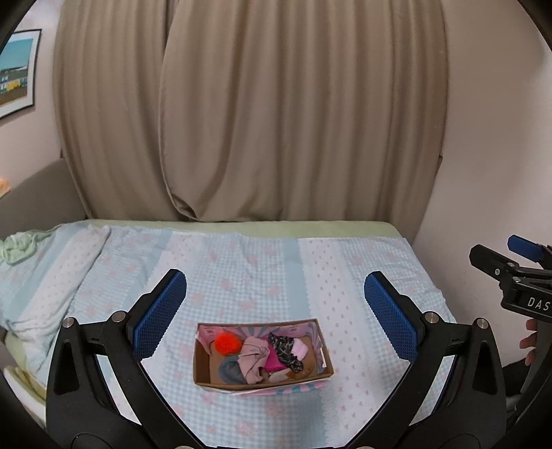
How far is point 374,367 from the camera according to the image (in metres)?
0.44

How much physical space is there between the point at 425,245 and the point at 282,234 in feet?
2.58

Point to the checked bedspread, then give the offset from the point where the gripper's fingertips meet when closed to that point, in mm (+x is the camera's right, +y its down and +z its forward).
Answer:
[242, 273], offset (-124, 187, 640)

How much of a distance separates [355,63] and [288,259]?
0.86m

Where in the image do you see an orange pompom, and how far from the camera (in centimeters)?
[228, 344], 46.6 centimeters

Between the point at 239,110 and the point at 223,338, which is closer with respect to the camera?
the point at 223,338

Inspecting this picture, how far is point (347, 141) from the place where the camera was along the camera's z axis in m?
0.86

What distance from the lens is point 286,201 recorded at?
1052 millimetres

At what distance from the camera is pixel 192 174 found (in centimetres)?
88.4

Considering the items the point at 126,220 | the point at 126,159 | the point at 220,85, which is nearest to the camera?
the point at 220,85

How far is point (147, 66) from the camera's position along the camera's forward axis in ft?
2.18

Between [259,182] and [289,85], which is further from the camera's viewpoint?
[259,182]

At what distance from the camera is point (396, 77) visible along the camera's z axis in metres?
0.68

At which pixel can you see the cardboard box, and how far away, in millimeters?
[264, 357], 445 millimeters

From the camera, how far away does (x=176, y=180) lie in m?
0.88

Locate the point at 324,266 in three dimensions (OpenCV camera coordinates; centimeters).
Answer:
(19.6, 20.7, 80.6)

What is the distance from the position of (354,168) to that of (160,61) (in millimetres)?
1032

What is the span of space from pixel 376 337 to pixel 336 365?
6.53 inches

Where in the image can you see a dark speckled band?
(285, 351)

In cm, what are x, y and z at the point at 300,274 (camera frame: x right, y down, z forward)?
(9.5, 22.7, 77.4)

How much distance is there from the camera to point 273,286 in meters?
0.72
